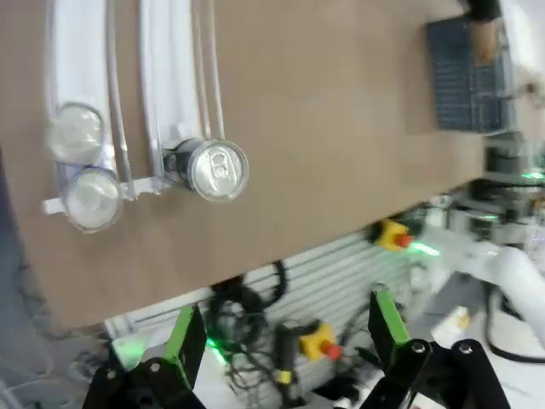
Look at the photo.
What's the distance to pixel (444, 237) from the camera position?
~87.3 cm
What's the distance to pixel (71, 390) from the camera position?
~115.9 cm
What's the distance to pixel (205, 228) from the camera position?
~42.3 cm
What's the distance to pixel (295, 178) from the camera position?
~48.7 cm
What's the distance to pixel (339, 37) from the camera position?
~47.7 cm
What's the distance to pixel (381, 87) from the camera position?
~55.3 cm
